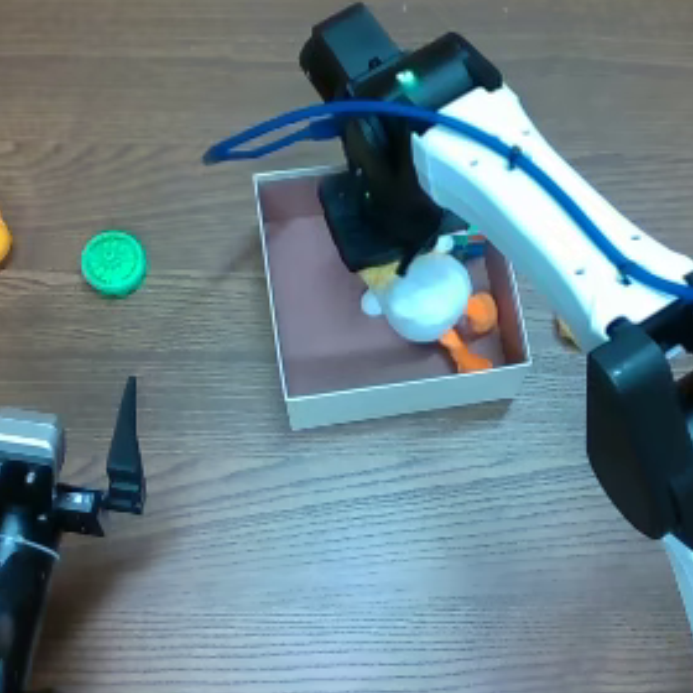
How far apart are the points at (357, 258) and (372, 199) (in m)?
0.053
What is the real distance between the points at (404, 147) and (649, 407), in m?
0.214
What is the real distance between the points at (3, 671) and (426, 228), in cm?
40.2
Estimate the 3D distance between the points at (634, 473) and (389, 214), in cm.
28.8
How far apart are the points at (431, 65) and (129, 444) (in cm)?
29.8
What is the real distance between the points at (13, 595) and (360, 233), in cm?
33.4
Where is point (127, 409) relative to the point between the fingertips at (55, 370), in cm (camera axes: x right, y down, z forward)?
5.3, 2.5, -2.2
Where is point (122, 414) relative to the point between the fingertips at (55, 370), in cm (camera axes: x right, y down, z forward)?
5.0, 2.8, -2.5
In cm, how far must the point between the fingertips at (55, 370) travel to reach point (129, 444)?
8.5
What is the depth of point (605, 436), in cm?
56.3
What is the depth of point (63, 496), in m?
0.691
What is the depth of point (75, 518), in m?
0.700
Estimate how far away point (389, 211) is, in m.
0.765
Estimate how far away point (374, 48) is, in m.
0.714
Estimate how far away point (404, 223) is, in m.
0.781
